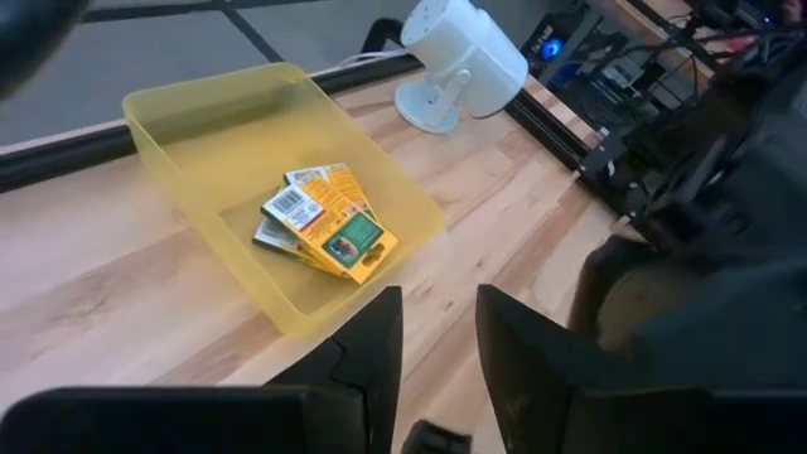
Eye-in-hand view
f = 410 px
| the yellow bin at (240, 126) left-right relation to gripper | left |
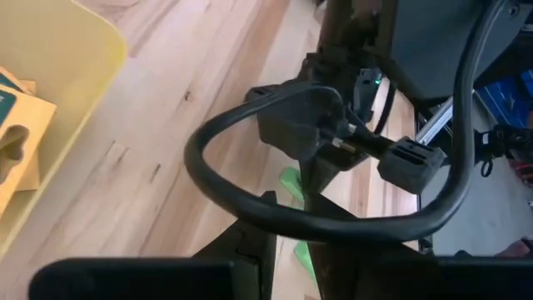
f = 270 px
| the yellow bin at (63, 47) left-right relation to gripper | left |
